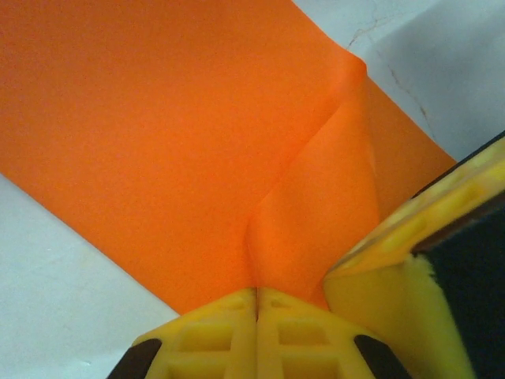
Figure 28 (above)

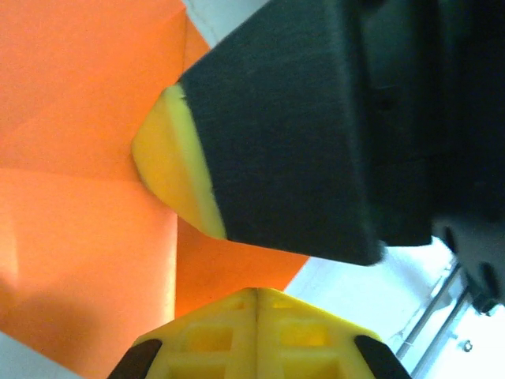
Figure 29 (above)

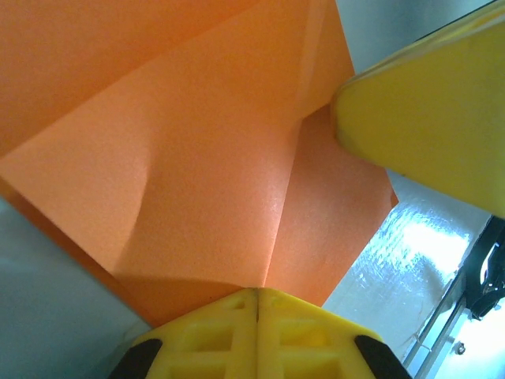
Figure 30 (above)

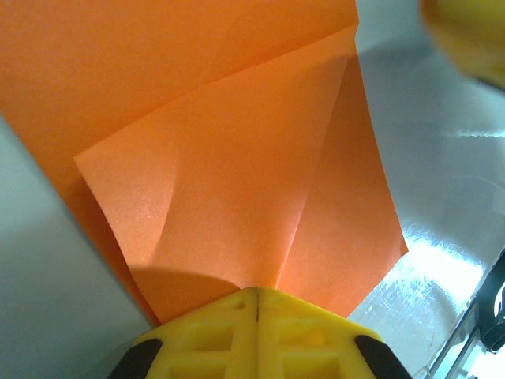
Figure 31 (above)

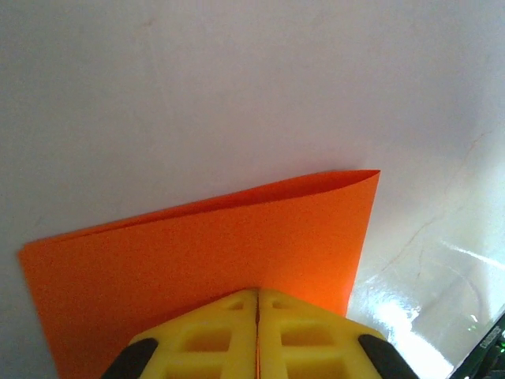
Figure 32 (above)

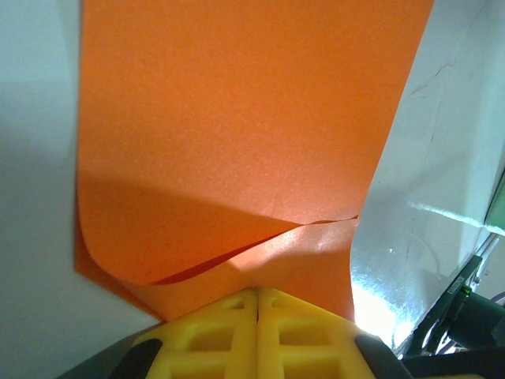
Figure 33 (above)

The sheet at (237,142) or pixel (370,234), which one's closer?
The sheet at (237,142).
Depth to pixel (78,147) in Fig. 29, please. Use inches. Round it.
3 in.
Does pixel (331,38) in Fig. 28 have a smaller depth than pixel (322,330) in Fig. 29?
No.
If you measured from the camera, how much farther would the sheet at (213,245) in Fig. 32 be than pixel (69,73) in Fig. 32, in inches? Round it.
1 in.
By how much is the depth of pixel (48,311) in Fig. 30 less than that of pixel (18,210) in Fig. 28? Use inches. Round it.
1 in.
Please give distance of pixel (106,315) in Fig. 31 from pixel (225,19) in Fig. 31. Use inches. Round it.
3 in.
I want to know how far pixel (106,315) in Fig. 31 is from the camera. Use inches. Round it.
3 in.
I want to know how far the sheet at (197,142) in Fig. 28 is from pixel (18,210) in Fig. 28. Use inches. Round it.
2 in.
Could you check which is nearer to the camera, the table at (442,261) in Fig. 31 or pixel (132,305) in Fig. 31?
Pixel (132,305) in Fig. 31.
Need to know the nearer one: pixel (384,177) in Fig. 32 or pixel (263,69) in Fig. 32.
Pixel (263,69) in Fig. 32.
